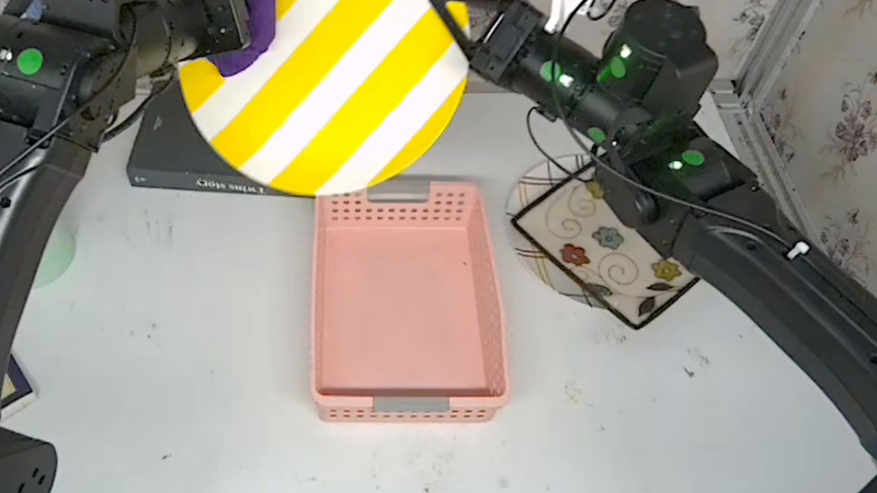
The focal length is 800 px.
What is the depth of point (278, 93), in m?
0.695
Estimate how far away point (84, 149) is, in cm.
46.7
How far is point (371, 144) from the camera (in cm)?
68.3
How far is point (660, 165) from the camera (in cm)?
57.1
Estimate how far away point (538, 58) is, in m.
0.621
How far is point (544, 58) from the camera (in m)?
0.620
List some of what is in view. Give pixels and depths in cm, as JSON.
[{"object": "pink plastic basket", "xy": [394, 259], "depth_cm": 103.8}]
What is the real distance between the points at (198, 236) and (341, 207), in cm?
19.8
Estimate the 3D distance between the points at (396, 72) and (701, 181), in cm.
25.6
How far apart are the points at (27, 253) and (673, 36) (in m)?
0.431
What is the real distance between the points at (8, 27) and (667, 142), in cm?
46.5
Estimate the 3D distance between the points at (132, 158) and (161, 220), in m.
0.096
